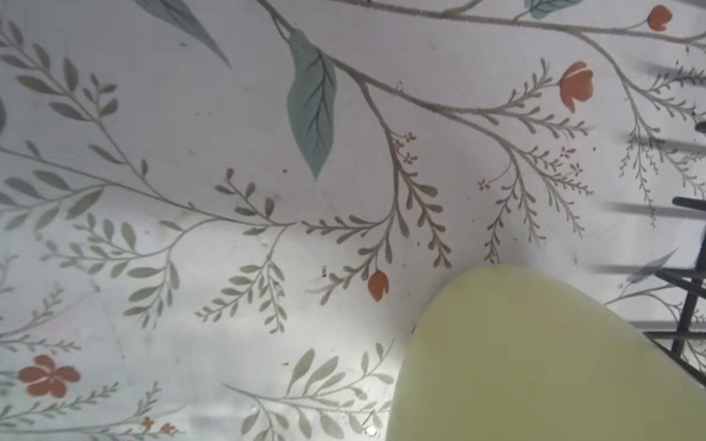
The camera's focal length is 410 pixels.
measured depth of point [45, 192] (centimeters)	12.8
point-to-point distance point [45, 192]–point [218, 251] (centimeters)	4.8
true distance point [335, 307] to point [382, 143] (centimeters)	5.6
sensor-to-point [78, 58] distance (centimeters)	12.4
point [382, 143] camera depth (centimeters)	13.8
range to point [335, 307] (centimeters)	14.5
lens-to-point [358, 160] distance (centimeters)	13.8
